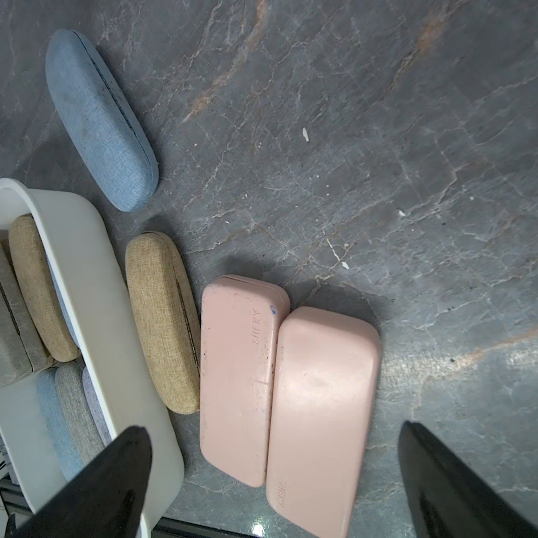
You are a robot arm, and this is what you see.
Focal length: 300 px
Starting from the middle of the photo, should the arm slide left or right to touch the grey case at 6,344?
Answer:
Left
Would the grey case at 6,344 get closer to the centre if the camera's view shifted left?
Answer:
Yes
